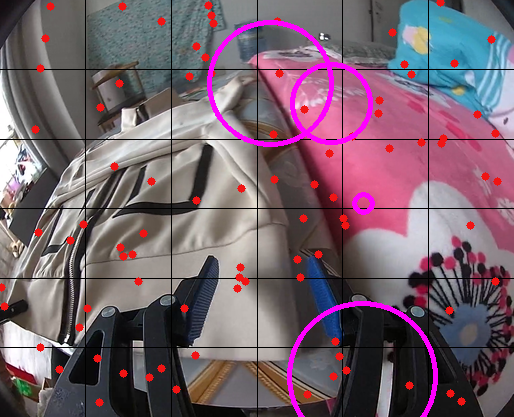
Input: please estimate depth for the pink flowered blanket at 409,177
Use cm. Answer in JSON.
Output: {"result_cm": 14.2}
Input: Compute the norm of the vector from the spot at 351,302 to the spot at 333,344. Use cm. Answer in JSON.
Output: {"result_cm": 5.5}
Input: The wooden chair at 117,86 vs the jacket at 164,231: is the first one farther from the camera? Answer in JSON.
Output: {"result": true}
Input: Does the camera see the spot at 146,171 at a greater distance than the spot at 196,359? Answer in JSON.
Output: {"result": true}
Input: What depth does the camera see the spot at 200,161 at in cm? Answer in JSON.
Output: {"result_cm": 24.4}
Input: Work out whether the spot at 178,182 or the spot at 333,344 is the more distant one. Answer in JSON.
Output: {"result": "spot at 178,182"}
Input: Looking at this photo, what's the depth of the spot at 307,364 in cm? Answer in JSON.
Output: {"result_cm": 9.4}
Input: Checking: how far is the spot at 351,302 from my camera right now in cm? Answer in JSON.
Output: {"result_cm": 7.0}
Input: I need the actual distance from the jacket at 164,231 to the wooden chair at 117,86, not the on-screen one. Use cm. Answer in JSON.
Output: {"result_cm": 195.0}
